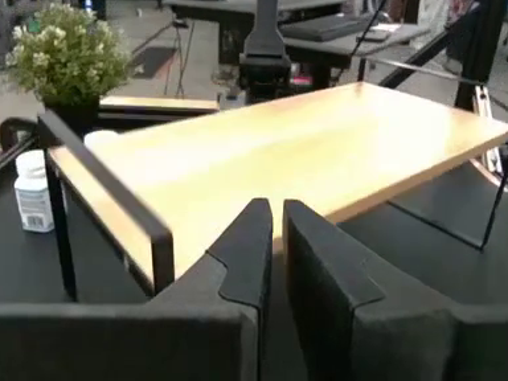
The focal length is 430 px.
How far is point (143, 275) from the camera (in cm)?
21.9
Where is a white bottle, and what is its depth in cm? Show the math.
Pixel: (35, 188)
Edge pixels: (26, 152), (38, 232)
Size in the image = sqrt((38 - 26)**2 + (232 - 152)**2) = 81 px
Physical size ~ 9.2 cm
Distance from the camera = focal length * physical size / size in the image = 430 * 9.2 / 81 = 48.8 cm
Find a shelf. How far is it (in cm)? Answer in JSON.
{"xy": [336, 150], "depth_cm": 37.0}
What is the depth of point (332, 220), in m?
0.284
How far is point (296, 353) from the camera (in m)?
0.350
